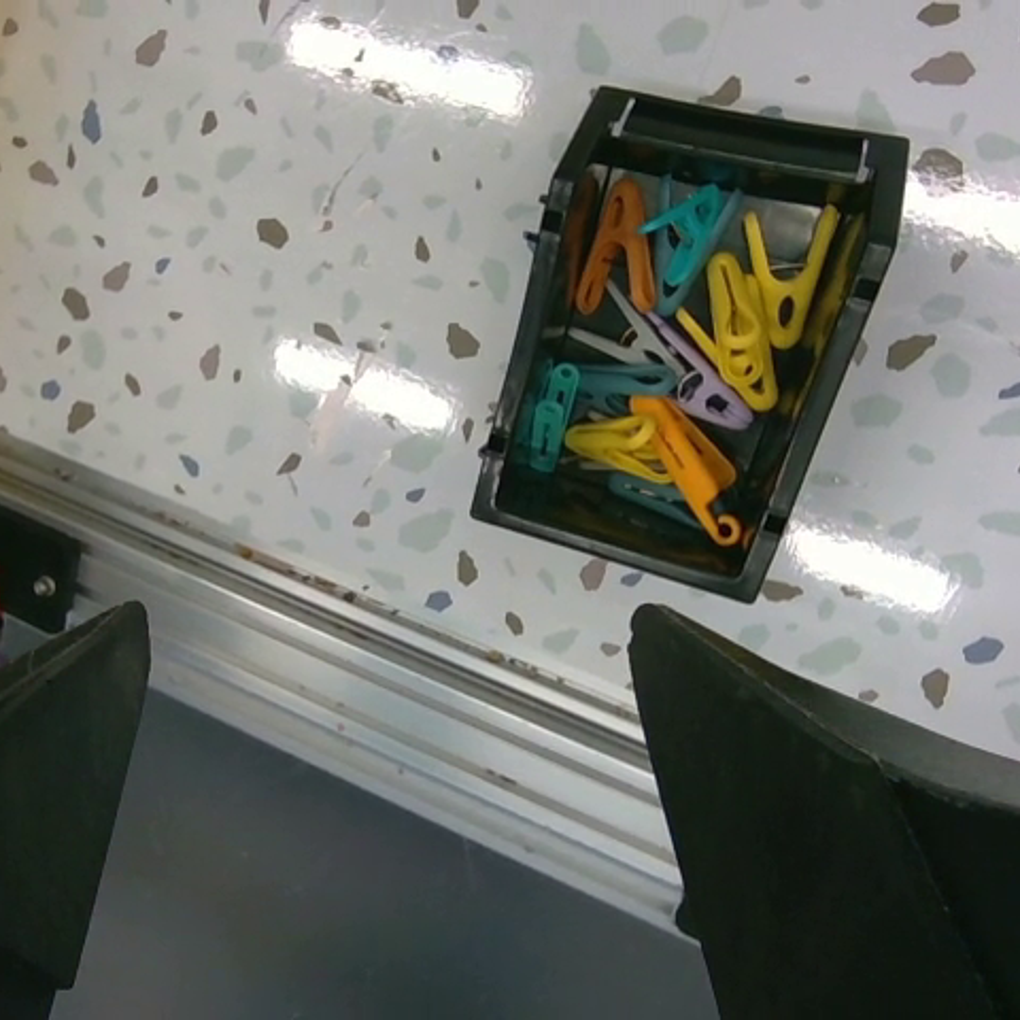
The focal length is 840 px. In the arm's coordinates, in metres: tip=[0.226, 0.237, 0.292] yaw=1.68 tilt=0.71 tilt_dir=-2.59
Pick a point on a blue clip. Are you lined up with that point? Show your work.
Blue clip: at (559, 387)
Where the gripper would land, going straight down: (586, 436)
Gap right in the picture: about -0.014 m
Gap up in the picture: about 0.022 m
Picture right, in the arm's axes = (cos(yaw), sin(yaw)) = (cos(1.68), sin(1.68)) = (-0.109, 0.994)
Picture up, in the arm's axes = (-sin(yaw), cos(yaw)) = (-0.994, -0.109)
Move = gap right * picture right + gap up * picture up = -0.014 * (-0.109, 0.994) + 0.022 * (-0.994, -0.109) = (-0.020, -0.016) m
Goal = tip + move = (0.226, 0.237) + (-0.020, -0.016) = (0.206, 0.221) m
Length of the move = sqrt((-0.020)^2 + (-0.016)^2) = 0.026 m
Lined up (within 0.02 m)? 0.026 >= 0.02, so no
